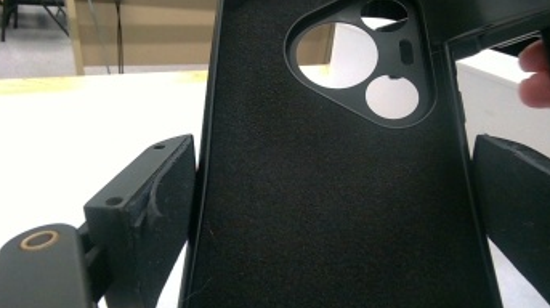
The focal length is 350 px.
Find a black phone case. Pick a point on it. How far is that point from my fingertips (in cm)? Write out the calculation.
Where the fingertips would meet: pixel (327, 157), depth ≈ 11.2 cm
Black phone case: pixel (340, 255), depth ≈ 8.3 cm
Ahead = object depth - fingertip depth = 8.3 - 11.2 = -2.9 cm
Right of the fingertips ≈ 0.1 cm
Down from the fingertips ≈ 2.3 cm
Straight-line distance = √(ahead² + right² + down²) = √((-2.9)² + 0.1² + 2.3²) = 3.7 cm
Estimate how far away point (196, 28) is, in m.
1.447
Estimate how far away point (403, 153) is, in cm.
9.2
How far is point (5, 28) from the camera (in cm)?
244.9
